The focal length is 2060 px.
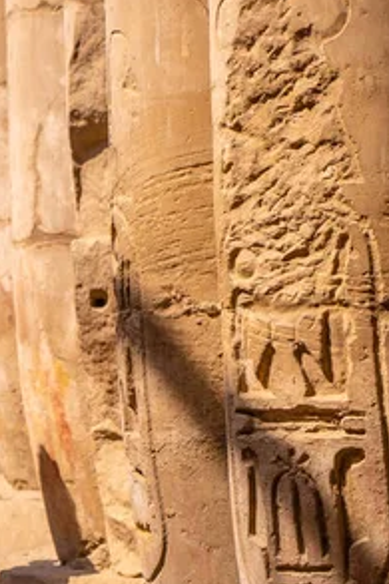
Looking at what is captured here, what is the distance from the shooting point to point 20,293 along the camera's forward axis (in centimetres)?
891

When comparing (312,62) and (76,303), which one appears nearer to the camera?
(312,62)

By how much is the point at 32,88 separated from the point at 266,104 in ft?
15.3

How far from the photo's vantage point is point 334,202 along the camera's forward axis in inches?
168

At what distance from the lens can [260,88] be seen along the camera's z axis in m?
4.37

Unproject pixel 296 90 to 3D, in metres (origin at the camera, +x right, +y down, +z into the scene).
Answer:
(0.21, -0.42, 4.32)

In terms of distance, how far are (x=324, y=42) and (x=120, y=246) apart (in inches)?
30.9

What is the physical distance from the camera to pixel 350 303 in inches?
168

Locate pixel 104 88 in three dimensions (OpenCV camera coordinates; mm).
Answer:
(-312, -706, 7173)

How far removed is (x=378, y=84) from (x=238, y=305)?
56cm

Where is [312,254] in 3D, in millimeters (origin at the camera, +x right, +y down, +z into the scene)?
(244, -79, 4295)

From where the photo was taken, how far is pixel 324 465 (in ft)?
14.0

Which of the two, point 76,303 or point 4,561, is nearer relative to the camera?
point 76,303

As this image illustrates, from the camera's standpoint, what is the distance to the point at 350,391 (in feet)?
14.0

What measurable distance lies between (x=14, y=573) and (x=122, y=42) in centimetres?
307

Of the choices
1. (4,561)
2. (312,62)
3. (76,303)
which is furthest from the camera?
(4,561)

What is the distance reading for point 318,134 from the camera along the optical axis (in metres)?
4.30

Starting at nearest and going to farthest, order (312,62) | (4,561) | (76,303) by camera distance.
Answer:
(312,62)
(76,303)
(4,561)

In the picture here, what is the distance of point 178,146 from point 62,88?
4.18 m

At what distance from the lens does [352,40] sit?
14.0ft

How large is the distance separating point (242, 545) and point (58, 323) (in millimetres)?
4021

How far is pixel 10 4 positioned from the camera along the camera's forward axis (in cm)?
909

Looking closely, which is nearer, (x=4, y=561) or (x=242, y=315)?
(x=242, y=315)
